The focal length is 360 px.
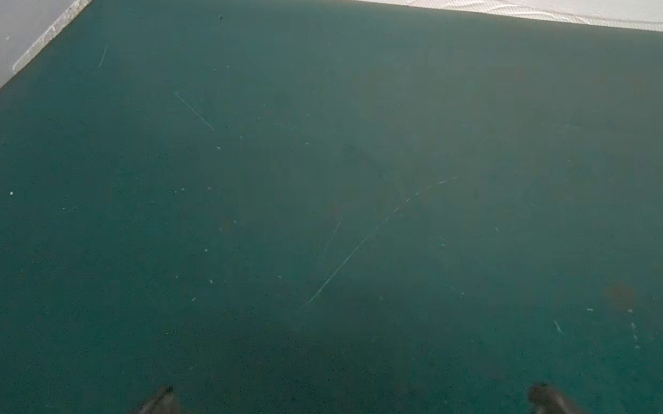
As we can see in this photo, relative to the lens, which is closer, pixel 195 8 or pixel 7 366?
pixel 7 366

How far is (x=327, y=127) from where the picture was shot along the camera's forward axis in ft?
0.838

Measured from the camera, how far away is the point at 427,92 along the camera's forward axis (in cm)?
28.0

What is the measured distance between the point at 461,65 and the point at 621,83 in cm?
13.7

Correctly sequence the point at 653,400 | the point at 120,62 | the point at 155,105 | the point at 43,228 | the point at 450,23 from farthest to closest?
the point at 450,23 > the point at 120,62 > the point at 155,105 > the point at 43,228 > the point at 653,400

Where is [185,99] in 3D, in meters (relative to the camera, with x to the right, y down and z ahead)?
(-0.107, -0.074, 0.274)

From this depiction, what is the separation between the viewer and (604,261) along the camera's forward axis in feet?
0.631

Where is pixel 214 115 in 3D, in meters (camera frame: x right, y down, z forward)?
(-0.082, -0.061, 0.263)

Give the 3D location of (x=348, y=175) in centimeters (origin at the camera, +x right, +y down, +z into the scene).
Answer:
(1.1, -1.9, 22.8)

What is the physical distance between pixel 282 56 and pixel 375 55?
0.081 metres

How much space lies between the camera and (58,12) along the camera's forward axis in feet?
1.175

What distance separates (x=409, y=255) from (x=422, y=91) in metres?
0.144

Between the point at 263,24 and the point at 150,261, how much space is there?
0.786 feet

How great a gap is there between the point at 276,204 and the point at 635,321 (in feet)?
0.652

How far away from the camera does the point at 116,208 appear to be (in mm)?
214

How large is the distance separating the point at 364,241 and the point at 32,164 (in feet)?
0.692

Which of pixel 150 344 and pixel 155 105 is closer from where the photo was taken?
pixel 150 344

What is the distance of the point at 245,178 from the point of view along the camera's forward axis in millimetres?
228

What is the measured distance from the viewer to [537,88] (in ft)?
0.940

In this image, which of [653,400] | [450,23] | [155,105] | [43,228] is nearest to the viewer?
[653,400]

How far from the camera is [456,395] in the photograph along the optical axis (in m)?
0.155

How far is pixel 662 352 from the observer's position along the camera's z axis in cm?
16.4

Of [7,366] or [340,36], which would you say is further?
[340,36]
